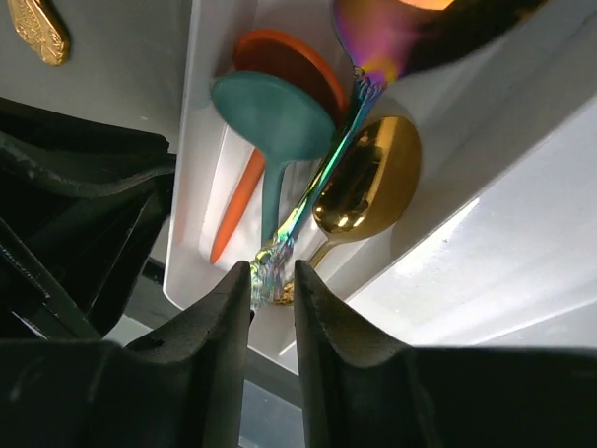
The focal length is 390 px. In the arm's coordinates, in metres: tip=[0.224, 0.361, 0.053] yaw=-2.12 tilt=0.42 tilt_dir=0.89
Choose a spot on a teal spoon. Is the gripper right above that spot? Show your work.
Teal spoon: at (265, 110)
Going straight down, the gripper lands at: (284, 244)
Offset right in the image ≈ -0.010 m
Offset up in the image ≈ 0.057 m
Image right, in the arm's axes = (cos(yaw), sin(yaw)) = (cos(-2.12), sin(-2.12)) = (-0.522, -0.853)
Image up, in the arm's axes = (-sin(yaw), cos(yaw)) = (0.853, -0.522)
Move = offset right · image right + offset up · image up = -0.010 · (-0.522, -0.853) + 0.057 · (0.853, -0.522) = (0.054, -0.021) m
Goal = tip + move = (0.224, 0.361) + (0.054, -0.021) = (0.278, 0.340) m
Length of the move = √(0.054² + (-0.021)²) = 0.058 m
Lined up (within 0.02 m)? 0.058 ≥ 0.02, so no
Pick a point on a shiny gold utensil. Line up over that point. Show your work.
Shiny gold utensil: at (365, 196)
Going straight down, the gripper lands at: (284, 244)
Offset right in the image ≈ 0.026 m
Offset up in the image ≈ 0.029 m
Image right, in the arm's axes = (cos(yaw), sin(yaw)) = (cos(-2.12), sin(-2.12)) = (-0.522, -0.853)
Image up, in the arm's axes = (-sin(yaw), cos(yaw)) = (0.853, -0.522)
Move = offset right · image right + offset up · image up = 0.026 · (-0.522, -0.853) + 0.029 · (0.853, -0.522) = (0.011, -0.037) m
Goal = tip + move = (0.224, 0.361) + (0.011, -0.037) = (0.235, 0.324) m
Length of the move = √(0.011² + (-0.037)²) = 0.039 m
Lined up already (within 0.02 m)? 0.039 ≥ 0.02, so no
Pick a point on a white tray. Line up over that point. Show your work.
White tray: at (460, 105)
Going straight down, the gripper lands at: (284, 244)
Offset right in the image ≈ 0.045 m
Offset up in the image ≈ 0.063 m
Image right, in the arm's axes = (cos(yaw), sin(yaw)) = (cos(-2.12), sin(-2.12)) = (-0.522, -0.853)
Image up, in the arm's axes = (-sin(yaw), cos(yaw)) = (0.853, -0.522)
Move = offset right · image right + offset up · image up = 0.045 · (-0.522, -0.853) + 0.063 · (0.853, -0.522) = (0.030, -0.071) m
Goal = tip + move = (0.224, 0.361) + (0.030, -0.071) = (0.254, 0.290) m
Length of the move = √(0.030² + (-0.071)²) = 0.077 m
Lined up already (within 0.02 m)? 0.077 ≥ 0.02, so no
